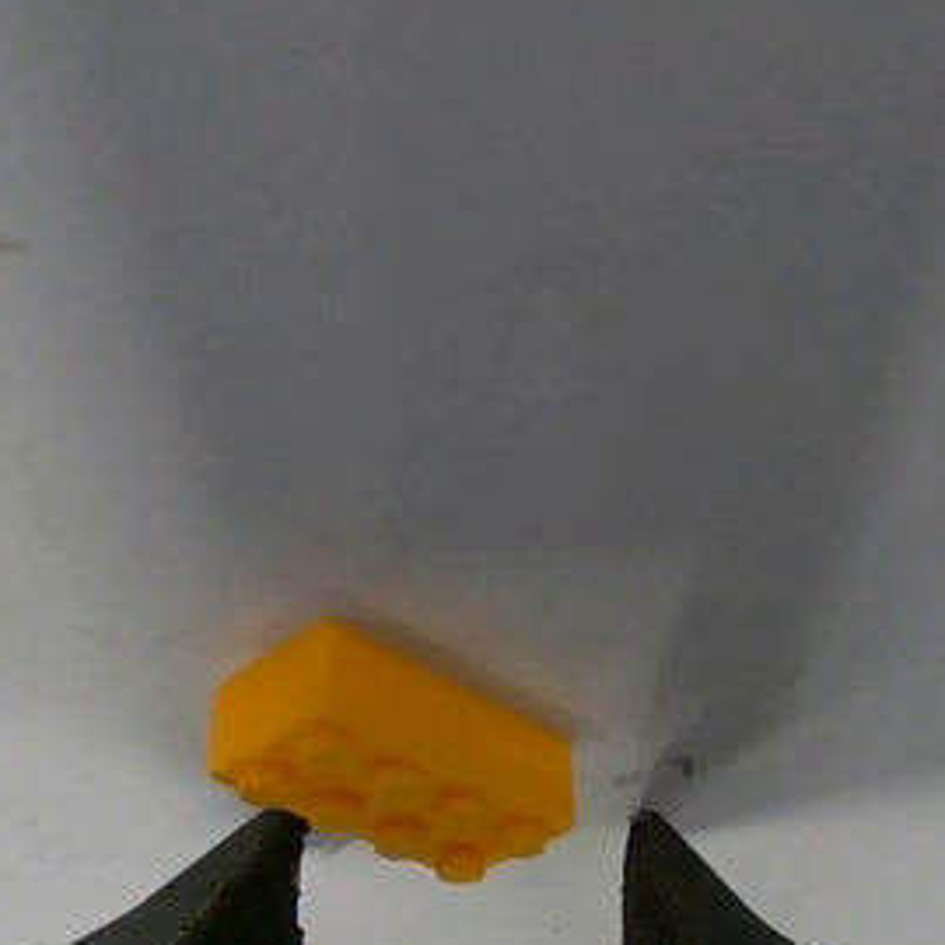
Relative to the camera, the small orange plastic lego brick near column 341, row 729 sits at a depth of 116 mm.
